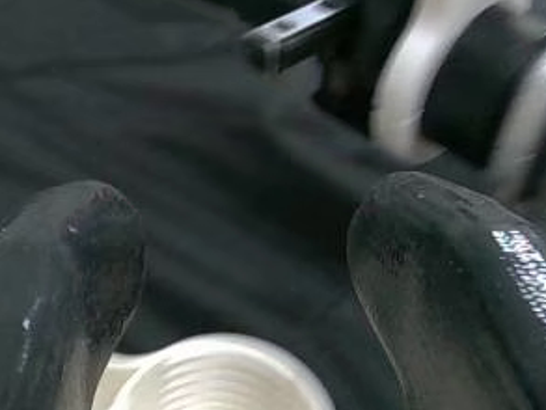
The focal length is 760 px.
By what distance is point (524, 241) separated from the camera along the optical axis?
7.6cm

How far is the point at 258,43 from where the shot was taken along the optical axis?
0.846ft

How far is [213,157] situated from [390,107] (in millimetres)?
80

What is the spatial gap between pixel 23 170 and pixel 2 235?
0.228m

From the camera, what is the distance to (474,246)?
0.075 metres

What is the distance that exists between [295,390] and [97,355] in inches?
5.48

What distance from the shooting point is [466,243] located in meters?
0.076

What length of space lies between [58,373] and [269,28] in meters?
0.213

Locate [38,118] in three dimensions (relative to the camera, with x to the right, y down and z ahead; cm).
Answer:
(-10.1, -3.7, 31.8)

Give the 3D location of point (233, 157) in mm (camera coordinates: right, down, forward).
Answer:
(-16, -20, 313)

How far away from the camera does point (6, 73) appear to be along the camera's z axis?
1.108ft

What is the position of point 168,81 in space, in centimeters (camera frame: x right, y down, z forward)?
(-4.9, -5.8, 34.9)

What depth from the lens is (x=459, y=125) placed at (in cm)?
25.8

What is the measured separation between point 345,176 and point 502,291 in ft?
0.772

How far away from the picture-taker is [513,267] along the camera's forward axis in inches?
2.85

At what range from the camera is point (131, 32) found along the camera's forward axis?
0.375m

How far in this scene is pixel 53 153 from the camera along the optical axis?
0.302 metres

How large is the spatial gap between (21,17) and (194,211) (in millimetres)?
163
